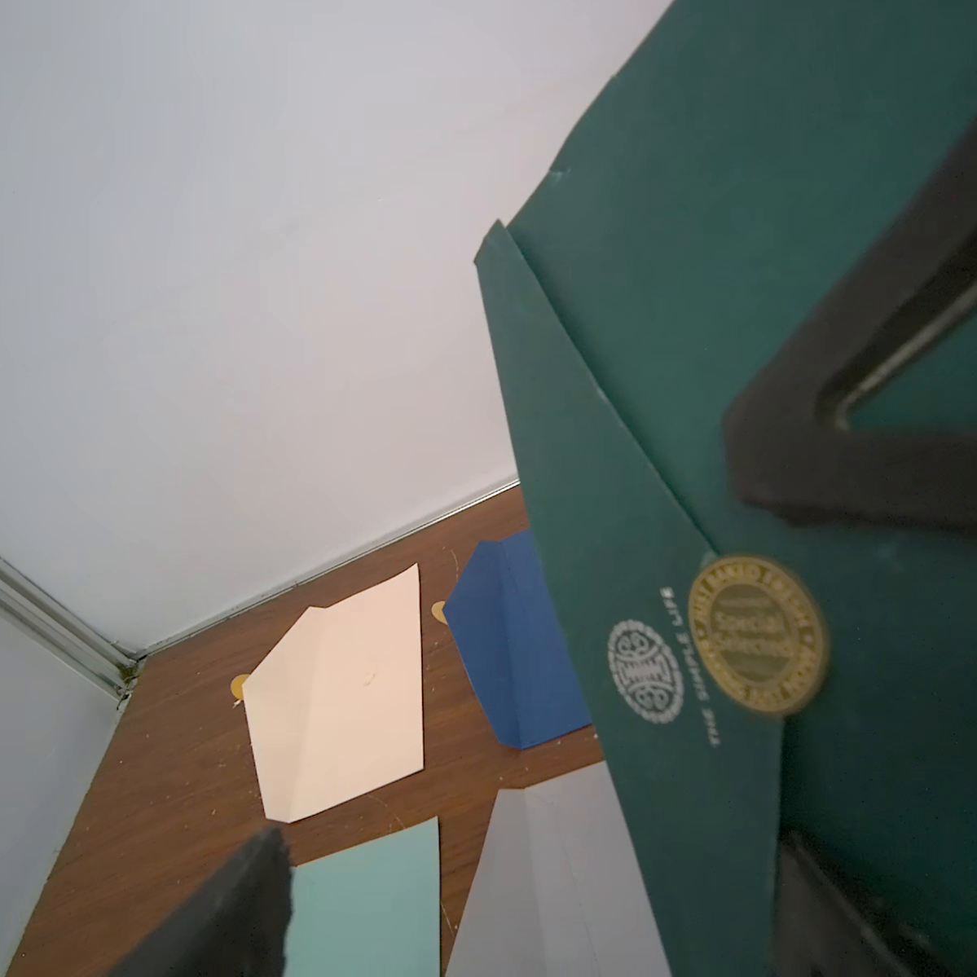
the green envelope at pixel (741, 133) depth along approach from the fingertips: 0.05 meters.
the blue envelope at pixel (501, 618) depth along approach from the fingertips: 0.31 meters.
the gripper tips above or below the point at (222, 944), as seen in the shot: Above.
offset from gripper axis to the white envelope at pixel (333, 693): Left 0.16 meters and down 0.24 meters.
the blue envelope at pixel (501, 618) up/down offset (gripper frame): Down 0.18 meters.
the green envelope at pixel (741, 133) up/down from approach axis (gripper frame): Up 0.10 meters.
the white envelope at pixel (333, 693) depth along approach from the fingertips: 0.30 meters.
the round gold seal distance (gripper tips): 0.05 meters.
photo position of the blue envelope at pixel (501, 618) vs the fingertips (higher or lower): Higher.
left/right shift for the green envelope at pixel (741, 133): Right 0.04 meters.
